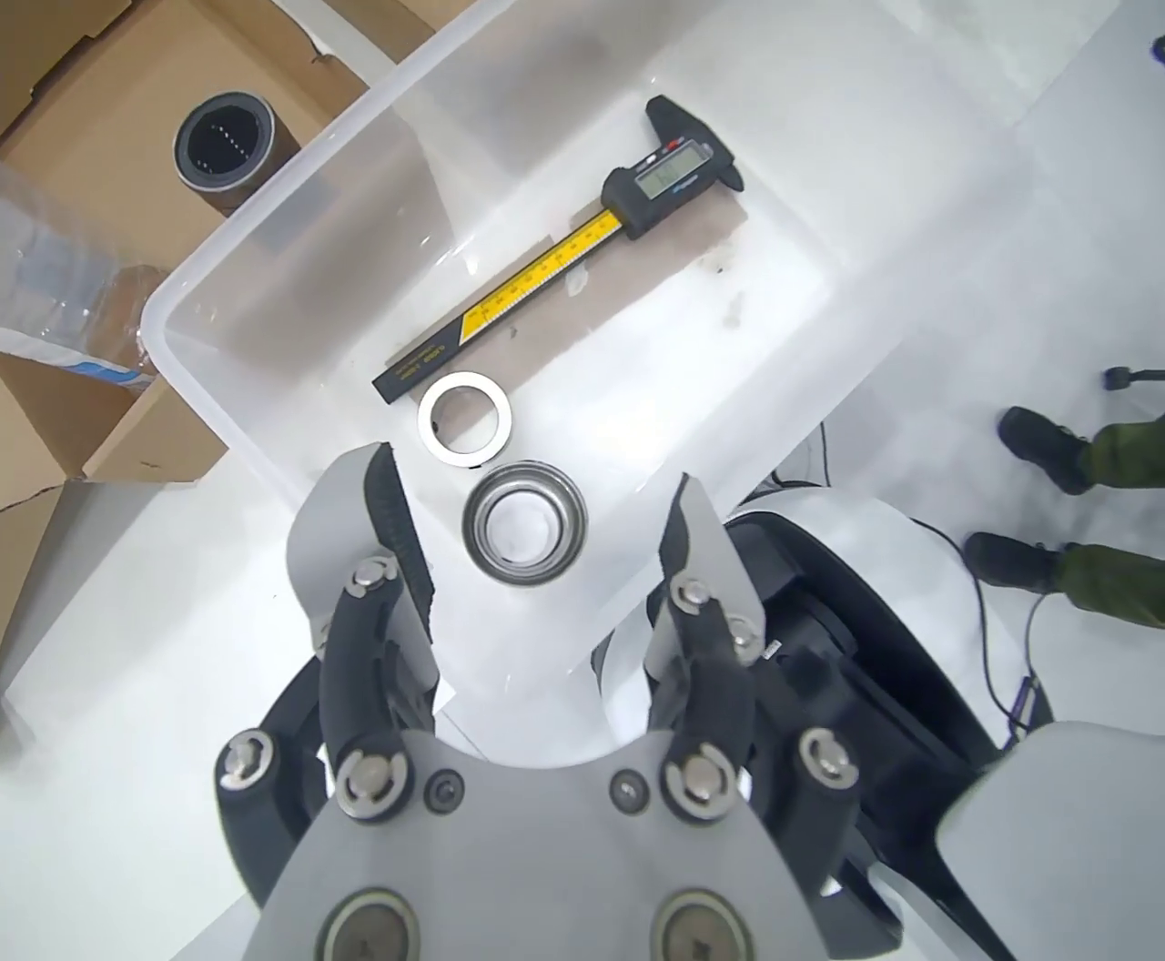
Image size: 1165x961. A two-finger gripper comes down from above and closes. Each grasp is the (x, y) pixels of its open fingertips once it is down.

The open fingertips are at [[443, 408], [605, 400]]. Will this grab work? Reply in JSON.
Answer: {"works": false, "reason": "misses"}

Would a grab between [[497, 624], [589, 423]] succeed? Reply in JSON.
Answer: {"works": true}

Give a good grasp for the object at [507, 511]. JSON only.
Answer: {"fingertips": [[462, 469], [597, 572]]}

